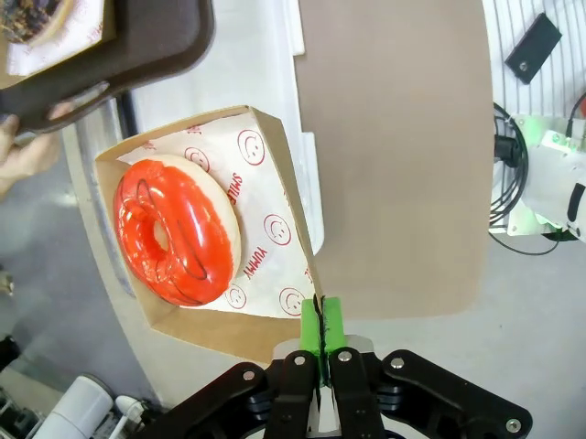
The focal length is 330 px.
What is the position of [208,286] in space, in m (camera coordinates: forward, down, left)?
(0.170, 0.032, 0.042)

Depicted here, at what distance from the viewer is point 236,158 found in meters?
0.160

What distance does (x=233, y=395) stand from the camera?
9.3cm

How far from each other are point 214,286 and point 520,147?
2.117 ft

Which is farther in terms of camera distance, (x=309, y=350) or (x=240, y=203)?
(x=240, y=203)

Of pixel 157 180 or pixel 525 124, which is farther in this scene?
pixel 525 124

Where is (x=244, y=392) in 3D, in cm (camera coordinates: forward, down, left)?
(9.4, 5.2, 1.3)

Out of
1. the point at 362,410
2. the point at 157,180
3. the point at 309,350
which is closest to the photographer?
the point at 362,410

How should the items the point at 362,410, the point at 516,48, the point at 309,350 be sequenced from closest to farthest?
1. the point at 362,410
2. the point at 309,350
3. the point at 516,48

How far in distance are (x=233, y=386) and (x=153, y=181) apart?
0.110 m

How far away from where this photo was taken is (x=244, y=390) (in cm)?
9.5

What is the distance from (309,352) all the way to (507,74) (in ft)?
2.205

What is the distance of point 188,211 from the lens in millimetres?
155

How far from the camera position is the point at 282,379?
9.7 cm

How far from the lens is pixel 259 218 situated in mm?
170

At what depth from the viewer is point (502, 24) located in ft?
1.536

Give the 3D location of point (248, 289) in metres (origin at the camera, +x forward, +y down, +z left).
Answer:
(0.200, 0.039, 0.024)

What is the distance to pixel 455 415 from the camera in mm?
75

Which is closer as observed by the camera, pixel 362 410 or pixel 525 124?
pixel 362 410

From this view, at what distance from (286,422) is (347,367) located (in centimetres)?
2.8

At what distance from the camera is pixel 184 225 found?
15.7cm

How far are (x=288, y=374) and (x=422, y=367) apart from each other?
0.141 feet

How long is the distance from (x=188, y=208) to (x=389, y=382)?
116mm
